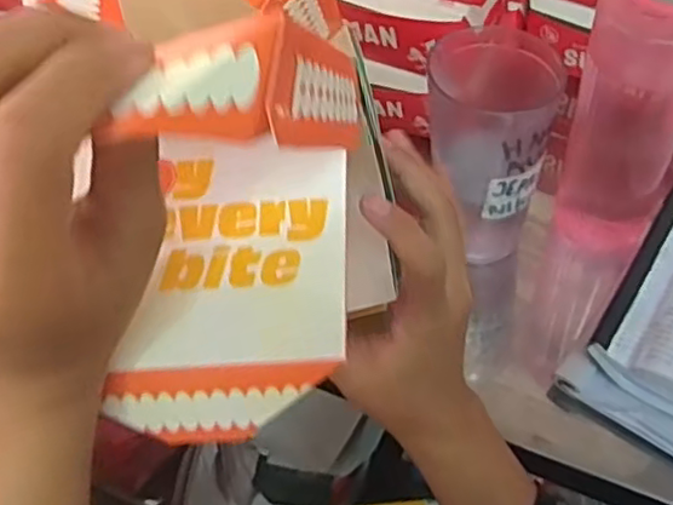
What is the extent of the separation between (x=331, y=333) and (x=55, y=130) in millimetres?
118

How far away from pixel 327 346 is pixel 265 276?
33 millimetres

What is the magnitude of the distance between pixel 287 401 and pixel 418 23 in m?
0.333

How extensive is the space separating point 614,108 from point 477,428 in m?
0.213

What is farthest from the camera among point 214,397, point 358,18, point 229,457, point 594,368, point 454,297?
point 229,457

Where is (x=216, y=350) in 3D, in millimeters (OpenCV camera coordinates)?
(-39, 33, 267)

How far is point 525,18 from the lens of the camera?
61.6 cm

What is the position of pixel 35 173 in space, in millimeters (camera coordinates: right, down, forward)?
(-62, -17, 172)

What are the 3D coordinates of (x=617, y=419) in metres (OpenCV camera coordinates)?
(0.170, 0.101, 0.432)

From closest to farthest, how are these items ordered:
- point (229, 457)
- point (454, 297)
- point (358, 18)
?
point (454, 297) → point (358, 18) → point (229, 457)

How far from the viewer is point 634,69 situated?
41.5 cm

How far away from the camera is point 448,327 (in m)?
0.356

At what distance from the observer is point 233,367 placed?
0.266m

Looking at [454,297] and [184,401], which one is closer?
[184,401]

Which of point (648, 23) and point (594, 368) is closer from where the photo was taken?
point (648, 23)

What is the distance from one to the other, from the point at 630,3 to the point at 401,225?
0.633 ft

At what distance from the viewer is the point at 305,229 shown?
27.1 cm

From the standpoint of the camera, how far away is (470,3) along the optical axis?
0.493 meters

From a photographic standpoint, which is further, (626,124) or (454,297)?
(626,124)

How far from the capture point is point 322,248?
26.7 centimetres

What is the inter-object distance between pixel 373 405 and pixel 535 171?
17.9 centimetres

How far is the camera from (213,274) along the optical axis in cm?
27.3

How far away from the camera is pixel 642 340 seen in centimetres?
42.3
